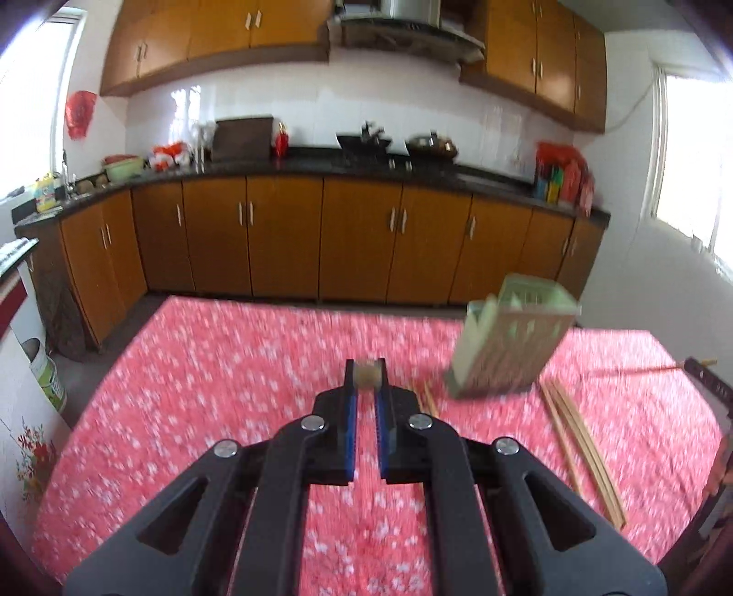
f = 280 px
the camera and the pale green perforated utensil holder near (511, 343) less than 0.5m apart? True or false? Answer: True.
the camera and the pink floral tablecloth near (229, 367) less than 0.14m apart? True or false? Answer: False.
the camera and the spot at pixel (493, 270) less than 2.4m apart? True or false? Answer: True.
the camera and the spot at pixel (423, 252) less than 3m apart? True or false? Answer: True.
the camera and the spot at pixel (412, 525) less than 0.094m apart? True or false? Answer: False.
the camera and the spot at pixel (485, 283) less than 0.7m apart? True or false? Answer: False.
